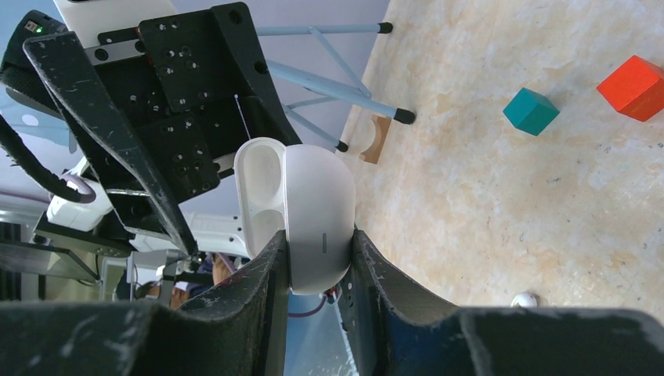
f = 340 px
1. To slide the red cube located at 634,87 toward the teal cube located at 531,110, which way should I push it, left or right, from the camera's view?
left
2. To centre the teal cube located at 531,110 in the photo, should the teal cube located at 531,110 be slid right or left, as seen from the camera?
left
